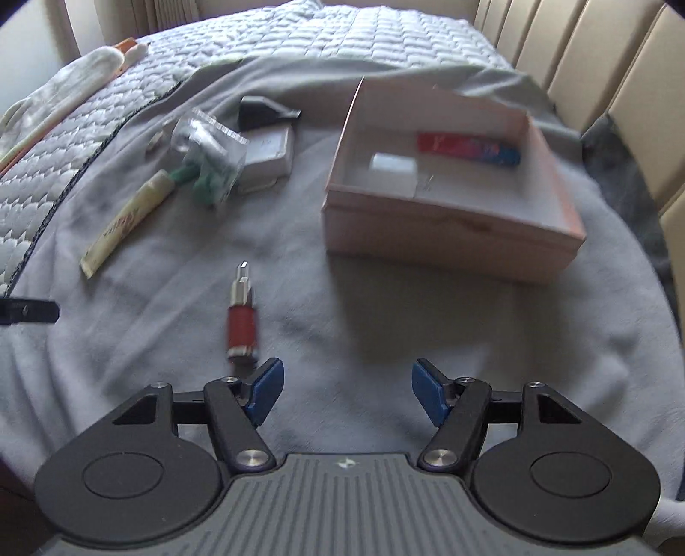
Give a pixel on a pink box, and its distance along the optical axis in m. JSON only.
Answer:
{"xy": [552, 201], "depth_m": 0.235}

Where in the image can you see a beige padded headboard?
(599, 63)

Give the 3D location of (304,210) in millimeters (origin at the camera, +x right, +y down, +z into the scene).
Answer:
(-37, -70, 274)

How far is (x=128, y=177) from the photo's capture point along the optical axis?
0.993 ft

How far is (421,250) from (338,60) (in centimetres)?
39.7

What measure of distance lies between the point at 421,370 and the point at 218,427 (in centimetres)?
8.1

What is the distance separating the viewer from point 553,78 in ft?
1.313

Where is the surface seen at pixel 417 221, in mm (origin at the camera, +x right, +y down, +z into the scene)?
(47, -46, 208)

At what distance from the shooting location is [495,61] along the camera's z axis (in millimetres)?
562

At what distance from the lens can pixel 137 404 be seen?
7.0cm

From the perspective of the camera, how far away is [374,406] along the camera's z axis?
189mm

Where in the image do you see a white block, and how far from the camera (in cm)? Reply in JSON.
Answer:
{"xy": [393, 173], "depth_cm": 25.9}

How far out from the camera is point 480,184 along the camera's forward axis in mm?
301

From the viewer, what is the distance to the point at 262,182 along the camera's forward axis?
0.957 feet

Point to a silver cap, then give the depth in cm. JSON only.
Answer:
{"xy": [242, 291], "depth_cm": 21.9}

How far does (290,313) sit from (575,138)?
456 millimetres

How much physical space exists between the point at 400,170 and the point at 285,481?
256 mm

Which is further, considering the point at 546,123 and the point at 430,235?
the point at 546,123

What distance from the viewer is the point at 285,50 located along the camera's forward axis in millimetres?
528

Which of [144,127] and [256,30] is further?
[256,30]

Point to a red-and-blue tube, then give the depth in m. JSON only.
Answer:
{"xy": [469, 147], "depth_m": 0.315}

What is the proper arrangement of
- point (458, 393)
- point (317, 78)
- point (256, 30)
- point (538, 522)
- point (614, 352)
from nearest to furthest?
point (538, 522) → point (458, 393) → point (614, 352) → point (317, 78) → point (256, 30)
